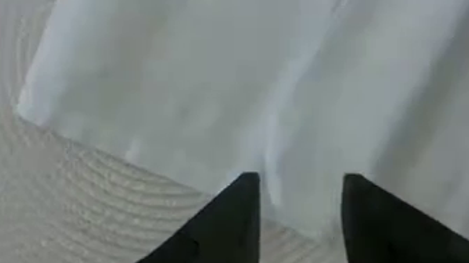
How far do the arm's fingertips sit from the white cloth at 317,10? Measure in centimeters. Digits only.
12.5
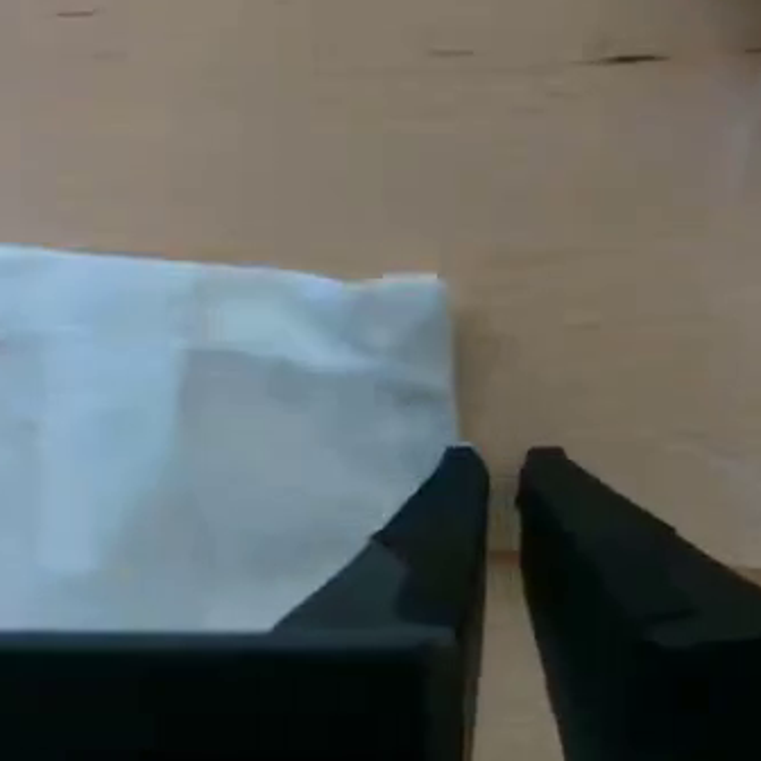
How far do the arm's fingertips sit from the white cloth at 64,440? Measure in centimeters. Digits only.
8.0
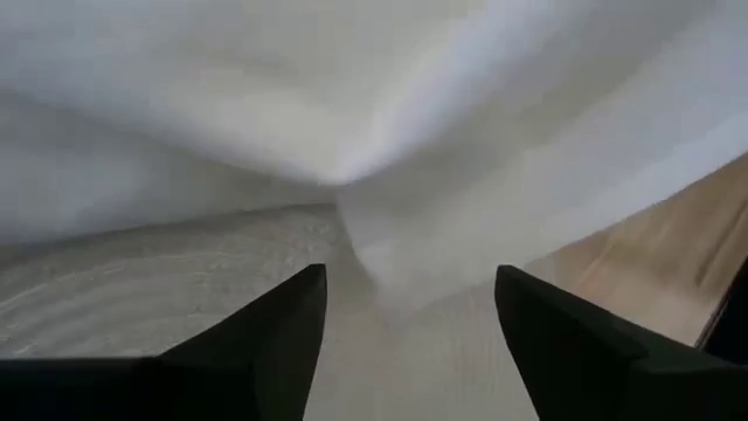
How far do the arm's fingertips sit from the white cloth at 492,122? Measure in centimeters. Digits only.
8.5
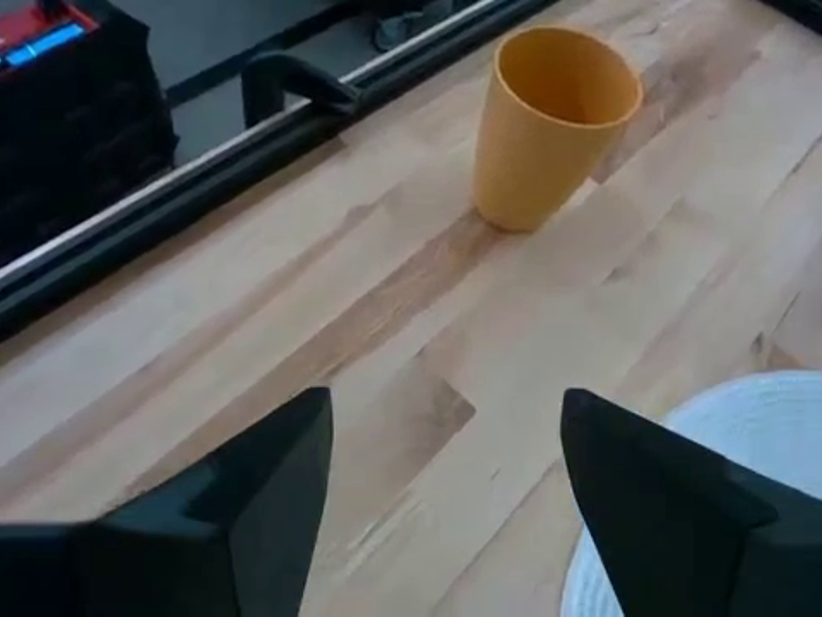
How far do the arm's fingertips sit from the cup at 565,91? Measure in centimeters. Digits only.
27.8
